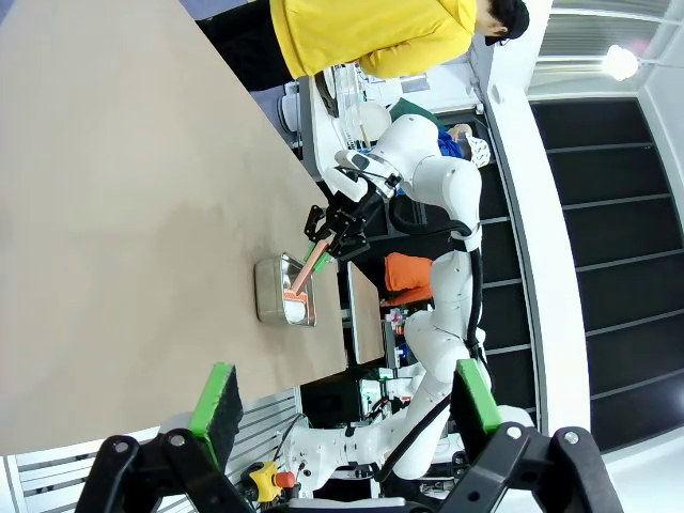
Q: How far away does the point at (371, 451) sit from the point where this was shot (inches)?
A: Depth: 37 inches.
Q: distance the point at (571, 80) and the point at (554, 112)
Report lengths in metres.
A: The distance is about 0.64 metres.
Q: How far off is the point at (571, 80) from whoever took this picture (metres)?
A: It's roughly 4.60 metres from the lens.
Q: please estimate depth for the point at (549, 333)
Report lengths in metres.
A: I'd estimate 4.21 metres.
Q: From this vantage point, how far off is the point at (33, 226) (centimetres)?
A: Looks like 23 centimetres.
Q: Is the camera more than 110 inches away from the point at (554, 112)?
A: Yep
